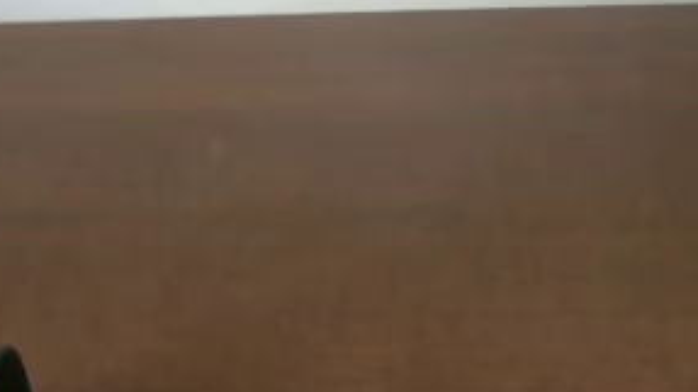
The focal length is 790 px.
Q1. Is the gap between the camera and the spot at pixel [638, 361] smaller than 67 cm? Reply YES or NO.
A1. YES

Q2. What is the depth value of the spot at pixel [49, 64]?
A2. 59.2 cm

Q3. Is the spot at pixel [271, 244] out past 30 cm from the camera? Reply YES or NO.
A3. YES

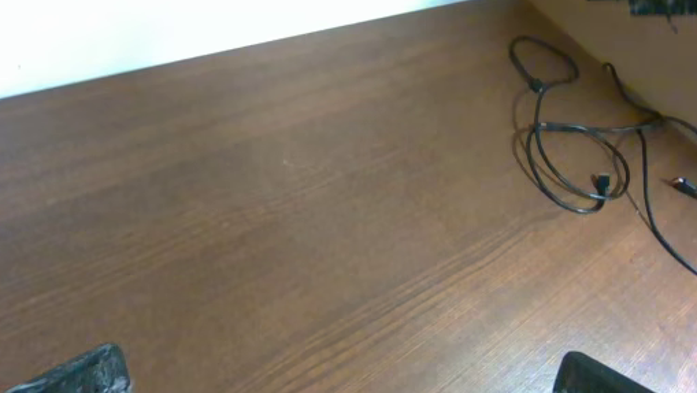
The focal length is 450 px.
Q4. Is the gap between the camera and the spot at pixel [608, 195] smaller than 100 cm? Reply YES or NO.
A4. YES

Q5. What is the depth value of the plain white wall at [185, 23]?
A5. 53.5 cm

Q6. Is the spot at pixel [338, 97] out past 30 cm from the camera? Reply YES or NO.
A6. YES

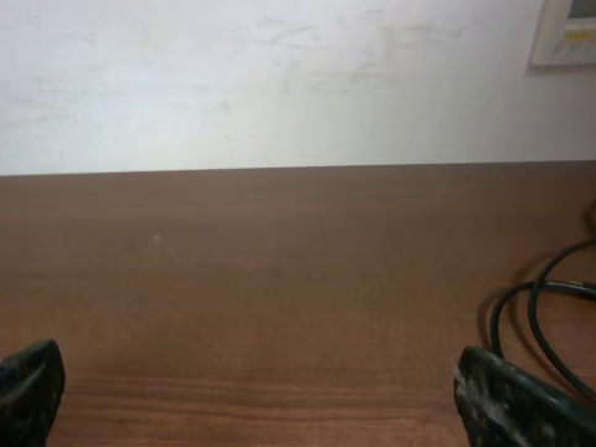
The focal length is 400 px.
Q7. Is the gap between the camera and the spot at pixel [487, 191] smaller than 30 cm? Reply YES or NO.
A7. NO

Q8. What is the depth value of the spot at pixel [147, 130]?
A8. 58.7 cm

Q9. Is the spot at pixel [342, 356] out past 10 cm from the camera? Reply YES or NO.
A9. YES

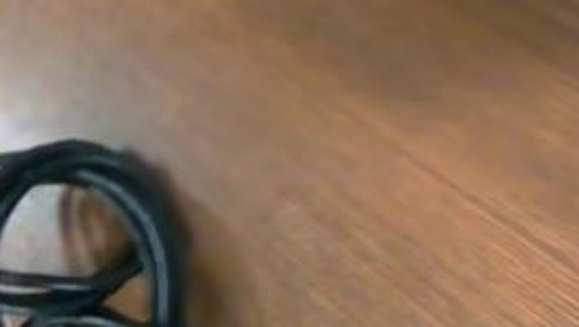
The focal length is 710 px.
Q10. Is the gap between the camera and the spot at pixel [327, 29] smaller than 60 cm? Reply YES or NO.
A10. YES

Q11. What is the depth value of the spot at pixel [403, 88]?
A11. 27.9 cm

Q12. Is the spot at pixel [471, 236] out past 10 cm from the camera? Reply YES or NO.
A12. YES

